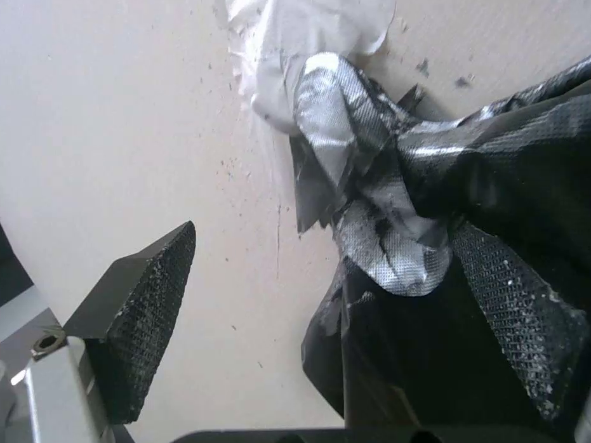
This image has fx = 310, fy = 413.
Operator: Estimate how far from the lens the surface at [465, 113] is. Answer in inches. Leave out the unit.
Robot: 5.0
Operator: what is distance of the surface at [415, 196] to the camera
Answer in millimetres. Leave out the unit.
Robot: 111
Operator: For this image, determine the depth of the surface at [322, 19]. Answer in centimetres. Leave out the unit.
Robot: 14.3
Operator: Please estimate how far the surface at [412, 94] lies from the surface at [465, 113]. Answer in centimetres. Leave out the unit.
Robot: 2.3
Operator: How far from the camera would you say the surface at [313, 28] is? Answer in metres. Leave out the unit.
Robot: 0.146
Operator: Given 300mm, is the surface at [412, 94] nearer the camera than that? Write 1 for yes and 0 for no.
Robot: 1
